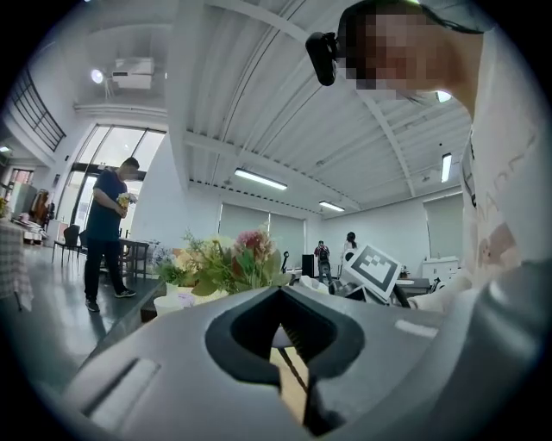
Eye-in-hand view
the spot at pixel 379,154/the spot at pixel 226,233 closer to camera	The spot at pixel 379,154.
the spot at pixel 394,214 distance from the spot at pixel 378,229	0.8 m.
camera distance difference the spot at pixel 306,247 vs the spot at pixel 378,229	1.4 m.
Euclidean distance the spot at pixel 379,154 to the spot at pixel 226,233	4.3 m.
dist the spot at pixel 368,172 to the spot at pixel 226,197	4.0 m.
